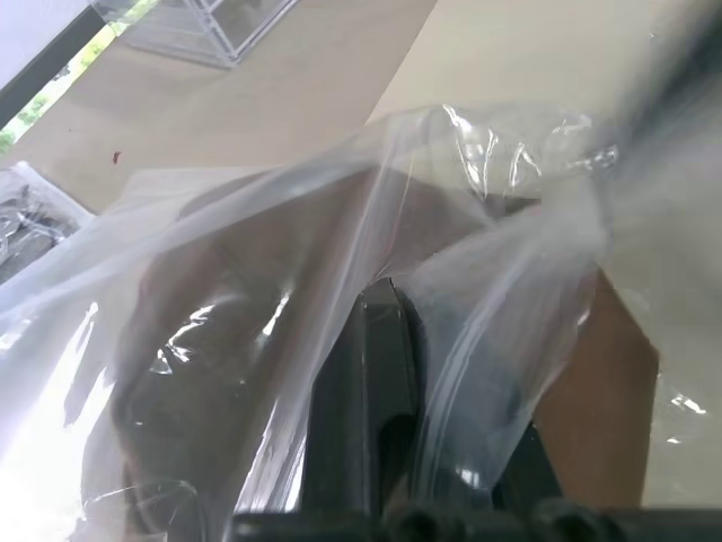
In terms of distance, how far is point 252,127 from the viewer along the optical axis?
278 mm

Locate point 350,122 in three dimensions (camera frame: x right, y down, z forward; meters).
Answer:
(-0.006, -0.085, 0.251)

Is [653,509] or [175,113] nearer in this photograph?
[653,509]

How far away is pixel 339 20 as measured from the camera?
0.317m

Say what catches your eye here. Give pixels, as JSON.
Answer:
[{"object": "cap", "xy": [225, 339]}]

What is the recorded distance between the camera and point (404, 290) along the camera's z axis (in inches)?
3.24

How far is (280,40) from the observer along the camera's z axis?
1.066 feet

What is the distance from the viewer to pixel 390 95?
10.07 inches

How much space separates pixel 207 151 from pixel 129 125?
0.092m

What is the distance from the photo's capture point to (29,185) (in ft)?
0.991

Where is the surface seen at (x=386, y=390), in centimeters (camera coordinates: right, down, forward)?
(0.4, 1.6, 6.2)

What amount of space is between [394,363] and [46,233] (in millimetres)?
270

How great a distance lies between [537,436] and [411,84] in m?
0.235

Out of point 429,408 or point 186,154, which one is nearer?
point 429,408

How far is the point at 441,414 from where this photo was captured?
63 millimetres

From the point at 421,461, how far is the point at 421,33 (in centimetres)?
28.5

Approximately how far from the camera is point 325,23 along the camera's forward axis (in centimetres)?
32.0

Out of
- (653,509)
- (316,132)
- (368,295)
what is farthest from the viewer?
(316,132)
